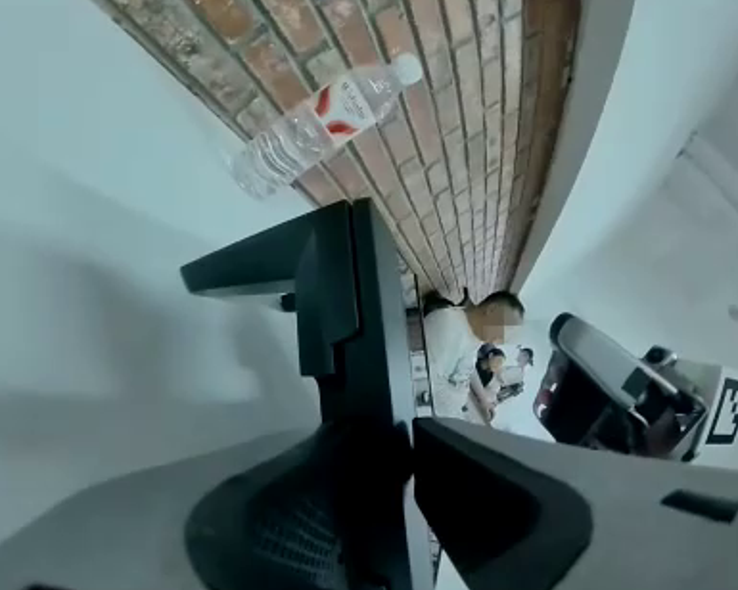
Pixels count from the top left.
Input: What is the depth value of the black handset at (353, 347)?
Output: 11.0 centimetres
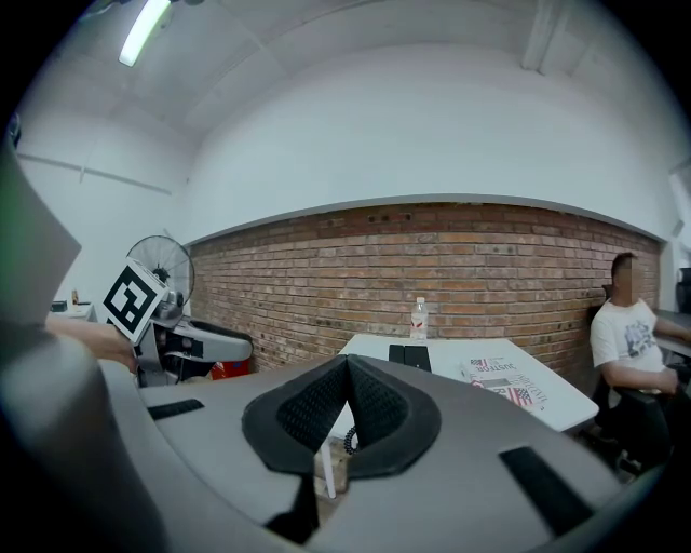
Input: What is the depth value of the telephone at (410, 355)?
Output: 43.3 centimetres
